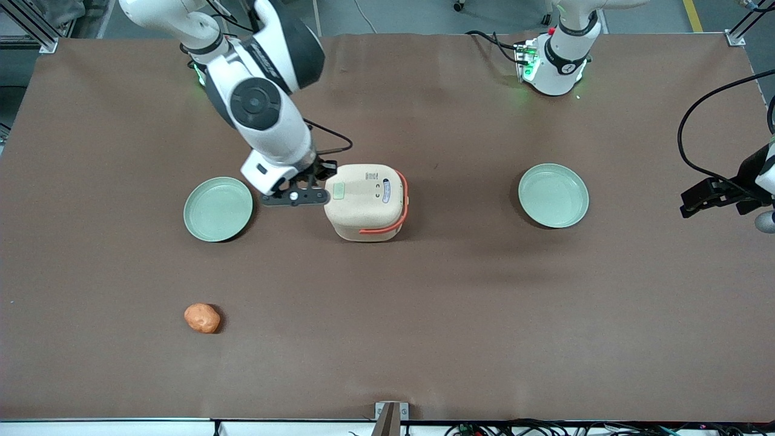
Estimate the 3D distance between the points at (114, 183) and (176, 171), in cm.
18.3
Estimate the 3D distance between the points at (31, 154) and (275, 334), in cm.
97.4
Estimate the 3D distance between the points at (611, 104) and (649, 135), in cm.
14.7
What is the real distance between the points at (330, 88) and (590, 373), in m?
1.101
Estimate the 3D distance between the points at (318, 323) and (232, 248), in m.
0.326
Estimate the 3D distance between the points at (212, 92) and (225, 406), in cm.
77.7
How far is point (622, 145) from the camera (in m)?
1.208
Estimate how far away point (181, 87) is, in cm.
131.0
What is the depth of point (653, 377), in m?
0.982
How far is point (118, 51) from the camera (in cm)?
137.0
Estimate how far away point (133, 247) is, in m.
1.123
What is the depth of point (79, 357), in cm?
101.8
